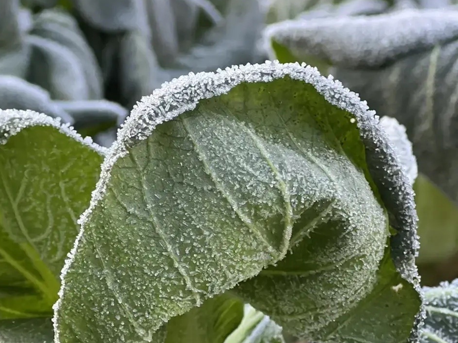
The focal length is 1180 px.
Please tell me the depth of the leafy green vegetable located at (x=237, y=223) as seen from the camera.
0.296 m from the camera.

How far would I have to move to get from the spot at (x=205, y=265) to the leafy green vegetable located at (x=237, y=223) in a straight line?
My estimate is 0.013 m.

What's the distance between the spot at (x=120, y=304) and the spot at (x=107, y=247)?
~0.015 m

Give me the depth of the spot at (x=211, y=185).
That's 0.293 m.

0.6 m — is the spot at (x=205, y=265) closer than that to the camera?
yep

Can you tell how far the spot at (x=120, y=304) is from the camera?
0.297 m.

